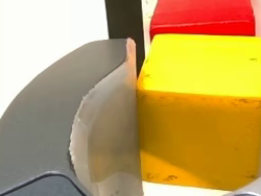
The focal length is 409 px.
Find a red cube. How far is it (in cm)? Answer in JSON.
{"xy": [205, 14], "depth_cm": 16.4}
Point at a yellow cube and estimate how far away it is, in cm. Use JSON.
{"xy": [202, 107], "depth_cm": 11.6}
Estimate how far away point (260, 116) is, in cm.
11.3
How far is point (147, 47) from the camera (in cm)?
20.9
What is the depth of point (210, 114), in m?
0.116
